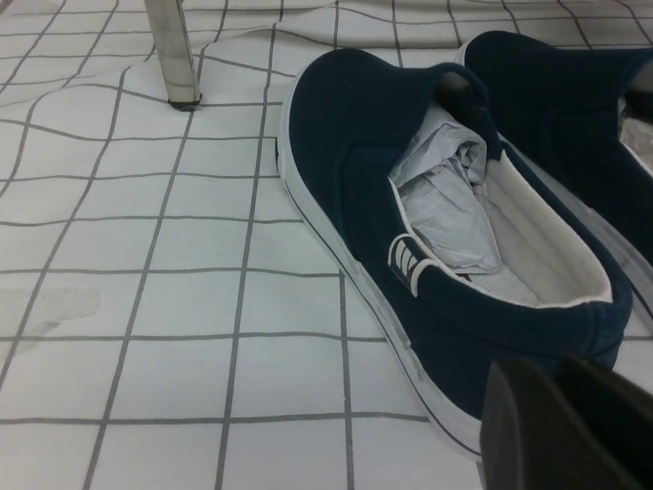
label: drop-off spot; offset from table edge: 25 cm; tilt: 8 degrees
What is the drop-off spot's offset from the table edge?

25 cm

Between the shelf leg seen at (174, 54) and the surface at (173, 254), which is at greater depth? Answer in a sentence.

Between the surface at (173, 254) and the shelf leg seen at (174, 54), the one that lies farther from the camera is the shelf leg seen at (174, 54).

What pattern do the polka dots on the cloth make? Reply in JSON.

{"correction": "The cloth has no polka dots; it has a grid of dark lines."}

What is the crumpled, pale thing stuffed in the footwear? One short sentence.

It looks like crumpled packing paper.

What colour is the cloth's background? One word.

White

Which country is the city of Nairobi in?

Kenya

